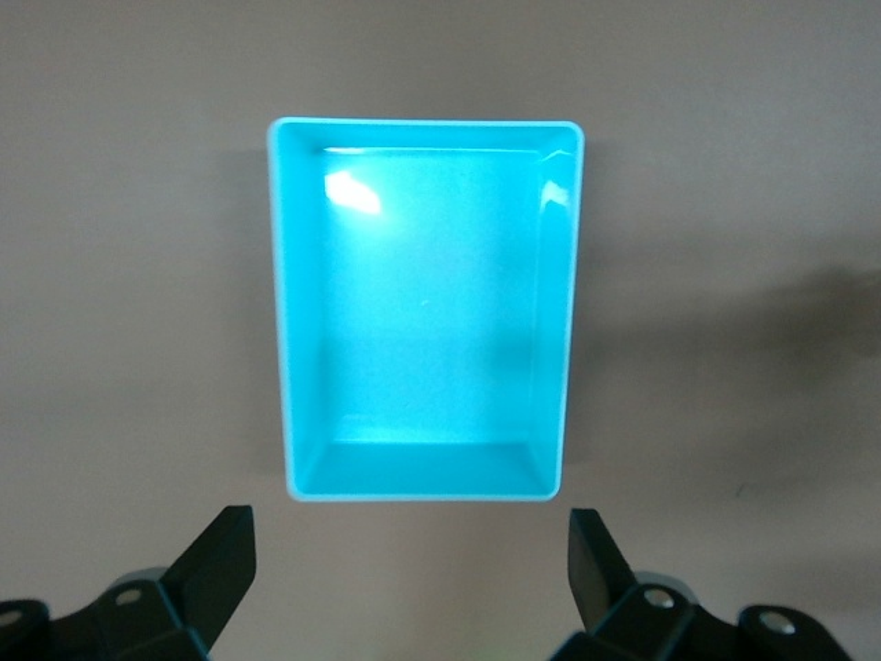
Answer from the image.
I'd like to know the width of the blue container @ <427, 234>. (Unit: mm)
approximately 244 millimeters
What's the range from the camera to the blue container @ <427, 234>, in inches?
approximately 20.6 inches
